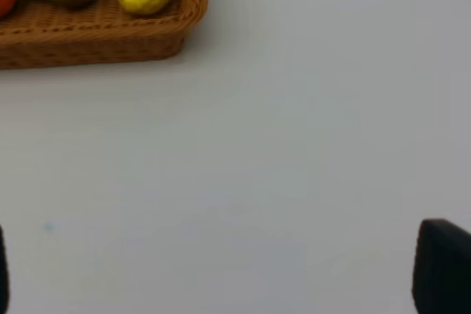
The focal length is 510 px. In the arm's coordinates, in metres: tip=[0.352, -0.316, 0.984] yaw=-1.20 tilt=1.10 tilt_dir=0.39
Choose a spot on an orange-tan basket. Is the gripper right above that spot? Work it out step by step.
Orange-tan basket: pixel (68, 44)
Going straight down, the gripper lands: below the image
Offset right in the image ≈ -0.138 m
Offset up in the image ≈ 0.336 m
Image right, in the arm's axes = (cos(yaw), sin(yaw)) = (cos(-1.20), sin(-1.20)) = (0.362, -0.932)
Image up, in the arm's axes = (-sin(yaw), cos(yaw)) = (0.932, 0.362)
Move = offset right · image right + offset up · image up = -0.138 · (0.362, -0.932) + 0.336 · (0.932, 0.362) = (0.263, 0.250) m
Target = tip + move = (0.352, -0.316) + (0.263, 0.250) = (0.615, -0.066) m
Length of the move = √(0.263² + 0.250²) = 0.363 m
Lined up (within 0.02 m)? 0.363 ≥ 0.02, so no
